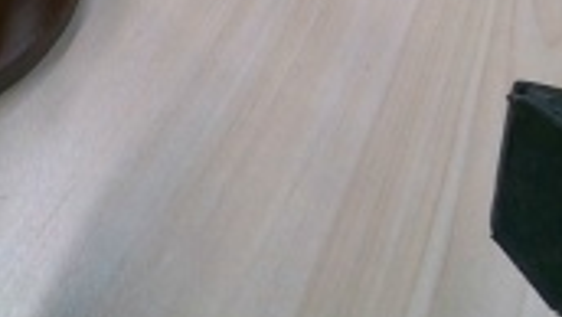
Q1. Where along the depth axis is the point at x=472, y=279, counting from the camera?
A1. That's 17.4 cm.

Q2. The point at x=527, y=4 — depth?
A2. It's about 21.8 cm away.

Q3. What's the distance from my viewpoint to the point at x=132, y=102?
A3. Approximately 17.1 cm.

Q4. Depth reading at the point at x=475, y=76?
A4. Roughly 20.1 cm from the viewpoint.

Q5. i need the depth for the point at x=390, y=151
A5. The camera is 18.4 cm from the point at x=390, y=151.

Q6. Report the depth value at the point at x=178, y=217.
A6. Roughly 16.2 cm from the viewpoint.

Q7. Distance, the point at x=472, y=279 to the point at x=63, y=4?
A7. Close to 11.5 cm.

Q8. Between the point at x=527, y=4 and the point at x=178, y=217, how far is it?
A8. Around 12.5 cm.

